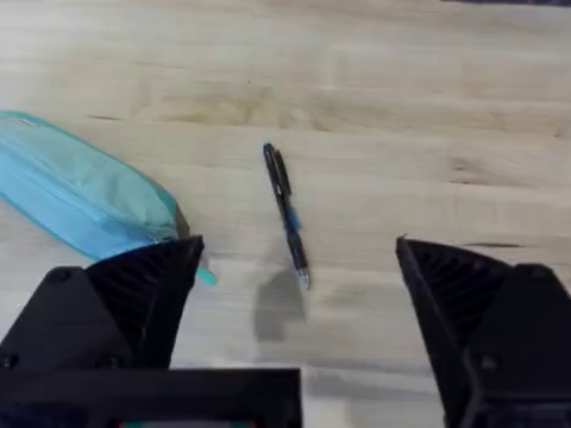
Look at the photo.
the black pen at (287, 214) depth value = 41.7 cm
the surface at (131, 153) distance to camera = 44.3 cm
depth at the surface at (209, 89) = 45.5 cm
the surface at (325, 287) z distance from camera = 40.5 cm
